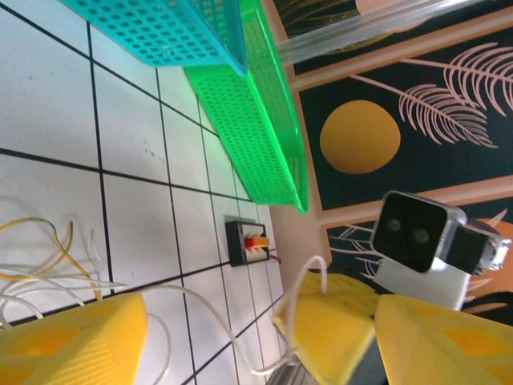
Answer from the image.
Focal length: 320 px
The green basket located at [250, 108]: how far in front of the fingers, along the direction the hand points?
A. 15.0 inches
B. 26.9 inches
A
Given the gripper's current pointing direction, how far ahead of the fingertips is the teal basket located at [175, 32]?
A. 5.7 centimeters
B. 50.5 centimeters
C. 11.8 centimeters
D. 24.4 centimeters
D
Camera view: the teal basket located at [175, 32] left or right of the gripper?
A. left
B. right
A
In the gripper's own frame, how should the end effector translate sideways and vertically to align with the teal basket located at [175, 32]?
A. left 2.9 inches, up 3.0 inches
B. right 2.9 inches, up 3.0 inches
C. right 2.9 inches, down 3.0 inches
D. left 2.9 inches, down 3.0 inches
A
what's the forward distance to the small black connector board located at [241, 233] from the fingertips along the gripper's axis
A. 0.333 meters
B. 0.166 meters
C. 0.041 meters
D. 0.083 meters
A
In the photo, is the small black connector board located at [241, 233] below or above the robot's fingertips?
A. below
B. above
B
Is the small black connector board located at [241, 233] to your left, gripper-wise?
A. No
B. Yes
B
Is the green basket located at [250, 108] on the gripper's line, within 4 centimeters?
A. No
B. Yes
B
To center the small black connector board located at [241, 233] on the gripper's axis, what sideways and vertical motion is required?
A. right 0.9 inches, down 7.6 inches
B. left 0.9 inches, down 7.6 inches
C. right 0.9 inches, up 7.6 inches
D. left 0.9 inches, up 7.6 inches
B
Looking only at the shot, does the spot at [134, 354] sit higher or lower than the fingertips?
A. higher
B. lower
B
